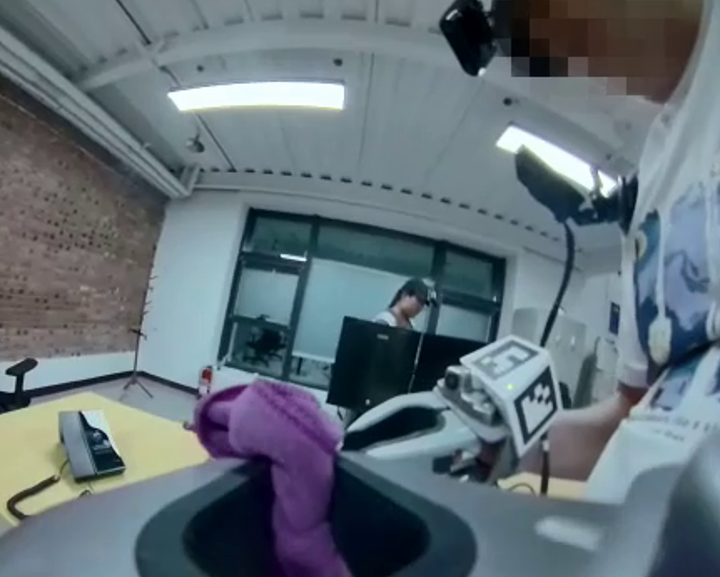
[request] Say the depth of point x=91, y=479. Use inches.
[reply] ~8.6 in.
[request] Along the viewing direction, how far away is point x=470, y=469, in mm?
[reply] ~190 mm.
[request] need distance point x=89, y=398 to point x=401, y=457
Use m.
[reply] ~1.041 m.
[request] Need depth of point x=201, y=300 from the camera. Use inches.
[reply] ~105.6 in.
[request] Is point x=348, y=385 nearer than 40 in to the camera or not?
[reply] Nope.
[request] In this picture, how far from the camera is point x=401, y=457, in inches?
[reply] ~6.7 in.
